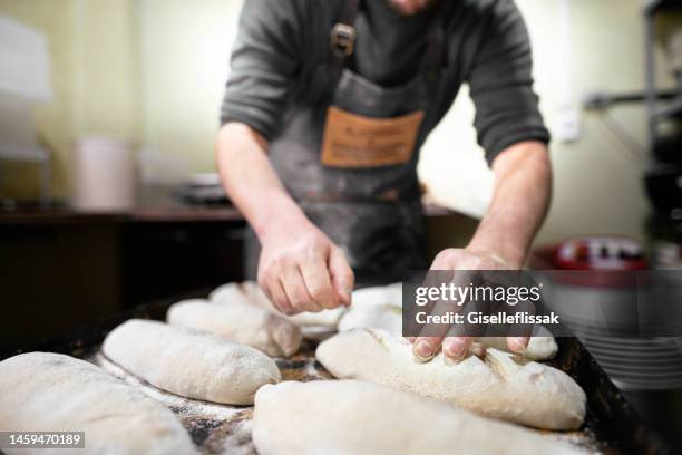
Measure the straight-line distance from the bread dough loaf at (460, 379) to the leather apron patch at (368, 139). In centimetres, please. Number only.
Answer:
43.3
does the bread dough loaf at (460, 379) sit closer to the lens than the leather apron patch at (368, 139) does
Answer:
yes
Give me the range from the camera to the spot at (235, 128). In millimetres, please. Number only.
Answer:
731
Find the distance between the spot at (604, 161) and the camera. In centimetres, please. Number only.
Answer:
74.0
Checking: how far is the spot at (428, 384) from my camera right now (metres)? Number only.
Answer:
0.513
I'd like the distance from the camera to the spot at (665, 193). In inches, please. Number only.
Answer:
39.3
